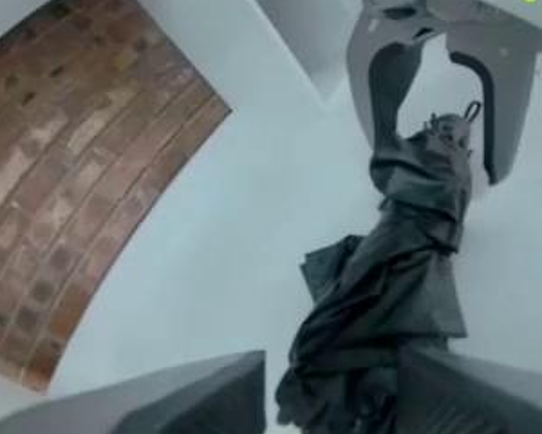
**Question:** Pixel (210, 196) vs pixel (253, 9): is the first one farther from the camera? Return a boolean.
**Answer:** true

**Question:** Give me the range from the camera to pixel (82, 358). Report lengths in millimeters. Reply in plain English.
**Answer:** Depth: 429 millimeters.

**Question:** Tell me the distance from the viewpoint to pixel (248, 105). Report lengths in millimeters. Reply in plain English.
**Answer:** Estimated at 609 millimeters.

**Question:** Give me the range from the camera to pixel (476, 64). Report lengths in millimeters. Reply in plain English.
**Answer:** Looks like 112 millimeters.

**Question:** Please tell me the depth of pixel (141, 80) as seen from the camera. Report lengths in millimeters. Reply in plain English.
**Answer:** The camera is 579 millimeters from pixel (141, 80).

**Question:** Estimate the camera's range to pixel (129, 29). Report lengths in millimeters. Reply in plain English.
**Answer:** Depth: 545 millimeters.

